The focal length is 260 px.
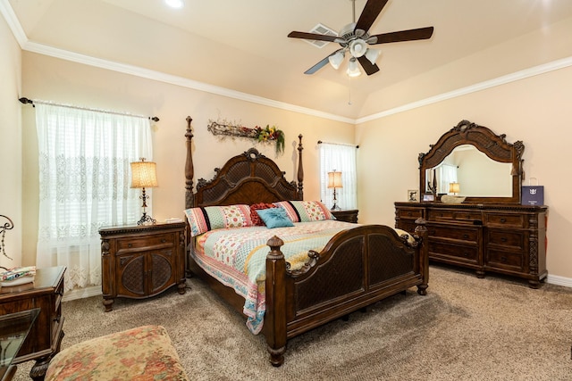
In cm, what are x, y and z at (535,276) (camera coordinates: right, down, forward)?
(304, 104, 318)

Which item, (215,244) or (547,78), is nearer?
(215,244)

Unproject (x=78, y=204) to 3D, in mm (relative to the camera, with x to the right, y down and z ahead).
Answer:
(-2390, 164, 3006)

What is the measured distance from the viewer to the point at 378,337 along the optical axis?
2.19m

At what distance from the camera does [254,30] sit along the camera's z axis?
3.19 meters

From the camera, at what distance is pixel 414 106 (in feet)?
16.0

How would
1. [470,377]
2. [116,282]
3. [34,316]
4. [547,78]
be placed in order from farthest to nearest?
[547,78] → [116,282] → [470,377] → [34,316]

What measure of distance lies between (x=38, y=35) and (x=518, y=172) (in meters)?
6.12

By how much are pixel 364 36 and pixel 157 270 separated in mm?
3204

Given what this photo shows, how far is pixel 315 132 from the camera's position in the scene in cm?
532

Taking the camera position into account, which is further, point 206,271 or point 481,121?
point 481,121

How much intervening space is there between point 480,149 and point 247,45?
12.5 ft

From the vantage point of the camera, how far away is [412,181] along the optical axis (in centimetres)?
495

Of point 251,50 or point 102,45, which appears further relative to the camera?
point 251,50

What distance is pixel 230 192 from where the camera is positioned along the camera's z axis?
405cm

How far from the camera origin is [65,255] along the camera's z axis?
294 centimetres

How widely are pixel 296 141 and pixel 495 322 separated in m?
3.82

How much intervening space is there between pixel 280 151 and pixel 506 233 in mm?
3545

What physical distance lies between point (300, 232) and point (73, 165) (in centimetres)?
272

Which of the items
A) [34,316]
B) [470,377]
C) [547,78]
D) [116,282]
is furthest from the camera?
[547,78]

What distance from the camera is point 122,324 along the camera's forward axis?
8.10 ft

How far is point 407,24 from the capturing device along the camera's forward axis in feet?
10.1

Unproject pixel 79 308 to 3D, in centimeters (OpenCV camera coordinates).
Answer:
(-220, 126, 279)
